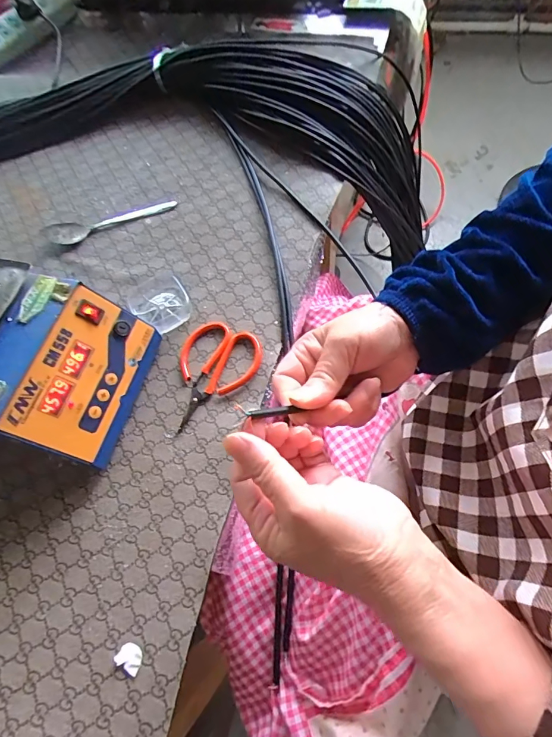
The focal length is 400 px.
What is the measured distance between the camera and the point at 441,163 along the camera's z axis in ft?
4.29

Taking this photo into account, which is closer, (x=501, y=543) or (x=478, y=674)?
(x=478, y=674)

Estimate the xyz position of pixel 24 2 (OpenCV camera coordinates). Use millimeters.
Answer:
(-302, -440, 485)

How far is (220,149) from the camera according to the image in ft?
1.70

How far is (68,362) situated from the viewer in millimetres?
338

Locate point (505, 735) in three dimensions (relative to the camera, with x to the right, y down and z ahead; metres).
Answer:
(0.099, 0.157, 0.173)

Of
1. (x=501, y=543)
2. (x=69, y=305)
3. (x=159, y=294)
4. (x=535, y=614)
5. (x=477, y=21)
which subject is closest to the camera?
(x=535, y=614)

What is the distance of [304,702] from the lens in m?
0.33

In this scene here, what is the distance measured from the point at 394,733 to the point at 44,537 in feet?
1.01

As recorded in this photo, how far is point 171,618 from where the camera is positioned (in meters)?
0.31

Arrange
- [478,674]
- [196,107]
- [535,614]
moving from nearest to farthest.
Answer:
[478,674], [535,614], [196,107]

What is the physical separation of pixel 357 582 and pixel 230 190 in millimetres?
455

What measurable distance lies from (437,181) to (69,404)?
1.34 metres

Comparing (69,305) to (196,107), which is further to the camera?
(196,107)

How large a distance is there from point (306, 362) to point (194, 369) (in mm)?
158

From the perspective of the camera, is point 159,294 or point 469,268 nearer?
point 469,268

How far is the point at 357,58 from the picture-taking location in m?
0.57

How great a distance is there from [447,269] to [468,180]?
1.26 m

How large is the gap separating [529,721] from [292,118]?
1.861ft

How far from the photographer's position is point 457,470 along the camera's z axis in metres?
0.30

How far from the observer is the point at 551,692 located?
17.9 cm

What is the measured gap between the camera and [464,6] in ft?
3.80

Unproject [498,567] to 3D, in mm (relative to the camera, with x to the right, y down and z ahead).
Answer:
(138, 124, 251)
